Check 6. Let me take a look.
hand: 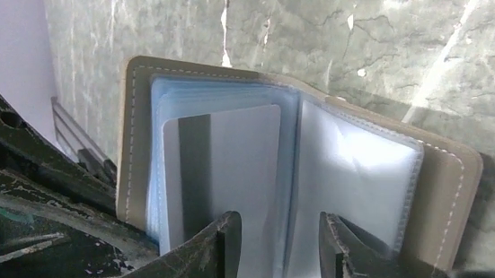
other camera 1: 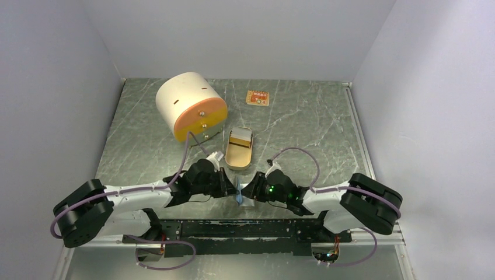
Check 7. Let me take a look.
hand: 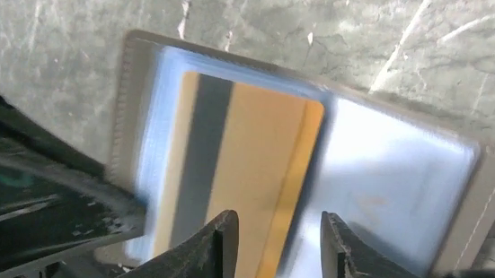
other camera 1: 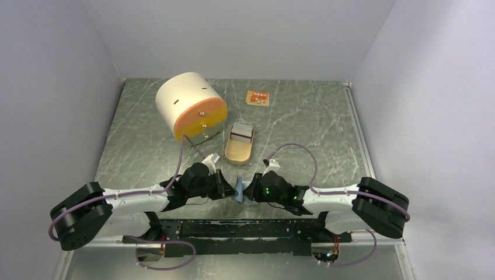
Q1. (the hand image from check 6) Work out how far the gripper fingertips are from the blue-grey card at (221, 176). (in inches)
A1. 1.1

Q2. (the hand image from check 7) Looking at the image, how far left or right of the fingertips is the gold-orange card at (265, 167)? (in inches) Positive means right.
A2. -0.2

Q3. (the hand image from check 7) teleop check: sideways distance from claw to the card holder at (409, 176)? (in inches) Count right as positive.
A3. +1.9

